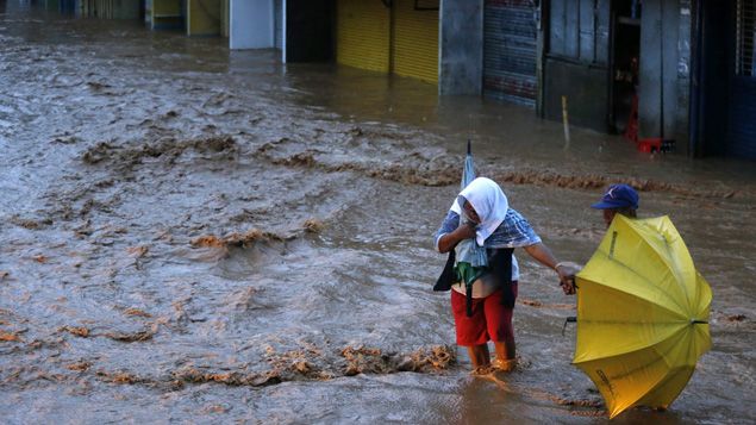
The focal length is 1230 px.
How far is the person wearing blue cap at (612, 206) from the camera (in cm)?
657.8
